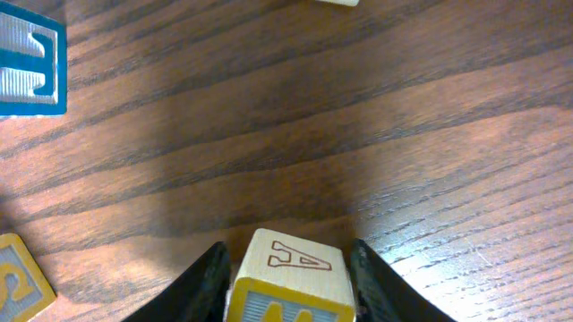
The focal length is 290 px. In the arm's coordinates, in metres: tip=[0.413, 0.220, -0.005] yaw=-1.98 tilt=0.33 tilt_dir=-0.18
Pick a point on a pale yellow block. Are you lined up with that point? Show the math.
Pale yellow block: pixel (293, 278)
Spot straight below the gripper: (283, 266)
Offset right in the image: about 0.004 m
Offset up in the image: about 0.006 m, after correcting for the viewing angle (in raw pixels, the point is below the landing spot)
Image right, in the arm's axes = (cos(yaw), sin(yaw)) = (cos(-1.98), sin(-1.98)) = (-0.398, -0.917)
Image up, in the arm's axes = (-sin(yaw), cos(yaw)) = (0.917, -0.398)
Move = offset right * image right + offset up * image up = 0.004 * (-0.398, -0.917) + 0.006 * (0.917, -0.398) = (0.004, -0.006) m
Target = tip + move = (0.413, 0.220) + (0.004, -0.006) = (0.417, 0.214) m
Length of the move = sqrt(0.004^2 + (-0.006)^2) = 0.007 m
Lined up (within 0.02 m)? 0.007 < 0.02, so yes
